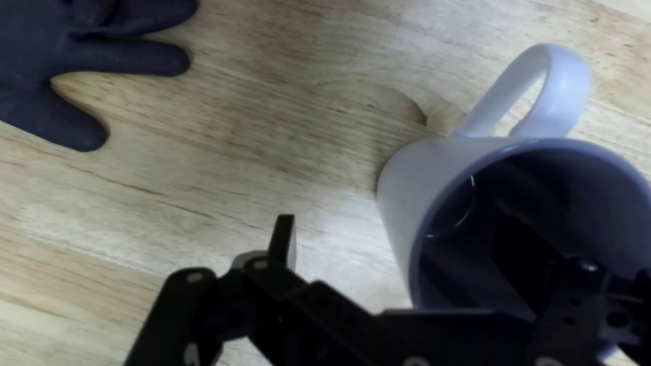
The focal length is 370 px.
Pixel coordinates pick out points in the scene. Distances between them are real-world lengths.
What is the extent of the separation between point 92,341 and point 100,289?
41mm

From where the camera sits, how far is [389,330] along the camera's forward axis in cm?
7.9

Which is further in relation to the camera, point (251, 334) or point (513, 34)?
point (513, 34)

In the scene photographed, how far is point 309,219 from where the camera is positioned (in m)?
0.249

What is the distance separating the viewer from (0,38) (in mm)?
210

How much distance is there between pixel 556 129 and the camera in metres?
0.135

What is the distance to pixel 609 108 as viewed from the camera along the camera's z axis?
0.779 feet

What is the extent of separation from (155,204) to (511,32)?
9.85 inches

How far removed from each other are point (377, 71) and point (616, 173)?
5.71 inches

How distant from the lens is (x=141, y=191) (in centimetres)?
24.4

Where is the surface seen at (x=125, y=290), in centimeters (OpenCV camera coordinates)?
(-13.9, 7.3, 25.7)

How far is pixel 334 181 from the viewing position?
0.802ft

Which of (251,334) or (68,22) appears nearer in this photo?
(251,334)

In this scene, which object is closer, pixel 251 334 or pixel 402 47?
pixel 251 334

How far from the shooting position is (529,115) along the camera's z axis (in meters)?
0.139

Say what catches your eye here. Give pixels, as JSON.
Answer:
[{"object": "cup", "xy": [407, 185]}]

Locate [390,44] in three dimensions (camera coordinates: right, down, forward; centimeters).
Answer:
(3.9, -8.6, 22.9)

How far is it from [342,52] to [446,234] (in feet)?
0.440
